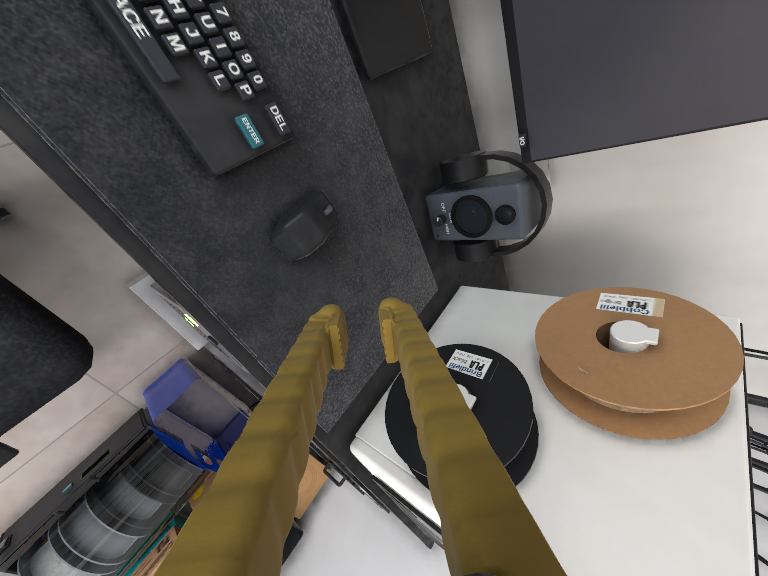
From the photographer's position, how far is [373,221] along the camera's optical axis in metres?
0.478

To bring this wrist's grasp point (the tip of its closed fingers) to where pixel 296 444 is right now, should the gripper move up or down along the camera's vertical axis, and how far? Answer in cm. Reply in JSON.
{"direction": "down", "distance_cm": 2.5}

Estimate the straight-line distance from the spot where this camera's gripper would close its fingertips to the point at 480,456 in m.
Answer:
0.159

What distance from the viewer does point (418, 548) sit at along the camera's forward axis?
2.546ft

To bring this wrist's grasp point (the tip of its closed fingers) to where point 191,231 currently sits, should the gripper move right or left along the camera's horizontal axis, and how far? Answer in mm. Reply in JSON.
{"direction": "left", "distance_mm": 183}

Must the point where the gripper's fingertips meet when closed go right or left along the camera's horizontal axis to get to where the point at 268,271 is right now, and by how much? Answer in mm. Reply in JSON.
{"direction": "left", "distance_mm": 128}

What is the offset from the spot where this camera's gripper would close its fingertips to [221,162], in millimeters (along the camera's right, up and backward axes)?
(-151, 161, -66)

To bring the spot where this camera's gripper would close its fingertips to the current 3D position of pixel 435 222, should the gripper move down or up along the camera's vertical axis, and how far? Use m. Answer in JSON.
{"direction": "up", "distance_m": 0.159}

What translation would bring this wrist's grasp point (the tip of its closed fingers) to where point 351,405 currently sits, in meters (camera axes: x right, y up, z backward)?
(-0.039, -0.169, -0.261)

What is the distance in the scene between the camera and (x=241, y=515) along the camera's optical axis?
0.069 metres

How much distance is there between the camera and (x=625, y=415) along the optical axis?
1.167 feet

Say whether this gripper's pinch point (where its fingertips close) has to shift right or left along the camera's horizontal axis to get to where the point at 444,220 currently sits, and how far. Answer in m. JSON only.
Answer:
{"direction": "right", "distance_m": 0.133}

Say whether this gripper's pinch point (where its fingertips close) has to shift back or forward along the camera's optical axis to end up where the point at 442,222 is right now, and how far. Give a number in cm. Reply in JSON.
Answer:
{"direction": "forward", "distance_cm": 32.1}

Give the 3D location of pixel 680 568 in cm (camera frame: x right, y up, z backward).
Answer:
(26.5, -25.1, -25.8)

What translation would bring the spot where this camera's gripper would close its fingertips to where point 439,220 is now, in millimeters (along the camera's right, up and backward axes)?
(123, 161, -320)

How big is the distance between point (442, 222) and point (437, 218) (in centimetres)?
1.2

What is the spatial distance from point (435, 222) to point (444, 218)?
1.8 centimetres

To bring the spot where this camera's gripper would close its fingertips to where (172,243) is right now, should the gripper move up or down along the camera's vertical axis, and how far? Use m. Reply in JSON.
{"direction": "up", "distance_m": 0.076}

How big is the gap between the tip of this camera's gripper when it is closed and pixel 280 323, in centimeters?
19.1
